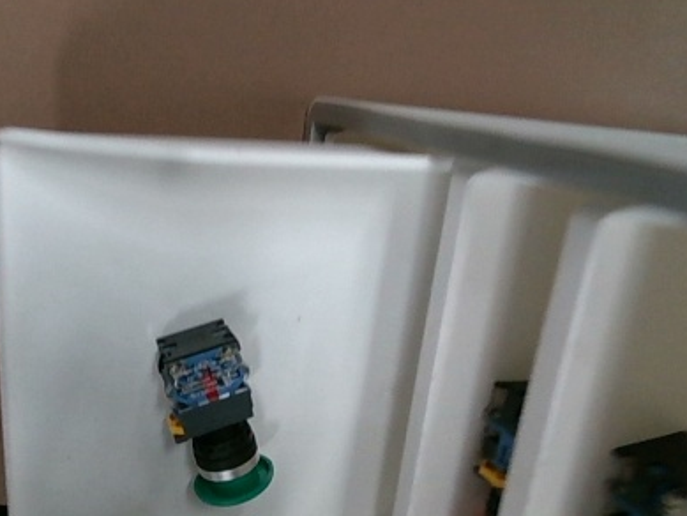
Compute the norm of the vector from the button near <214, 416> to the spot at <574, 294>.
17.0 cm.
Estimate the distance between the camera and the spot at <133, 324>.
30.6 cm.
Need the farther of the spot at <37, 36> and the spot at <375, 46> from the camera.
The spot at <375, 46>.
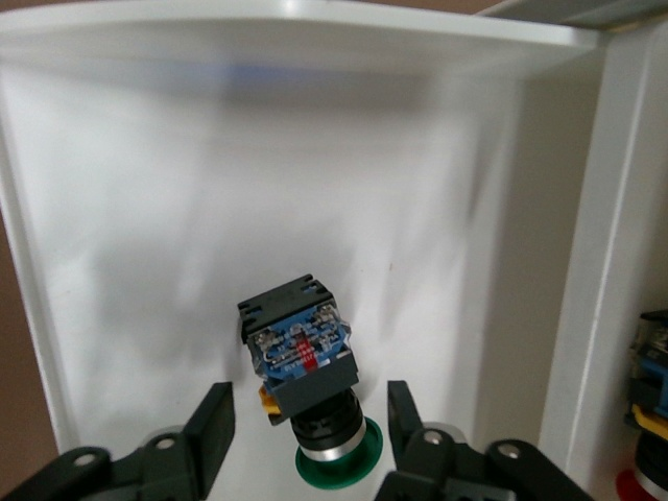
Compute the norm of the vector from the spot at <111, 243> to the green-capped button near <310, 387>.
8.9 cm.
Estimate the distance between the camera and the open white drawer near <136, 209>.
14.2 cm.
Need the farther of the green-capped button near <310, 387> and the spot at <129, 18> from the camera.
The green-capped button near <310, 387>.
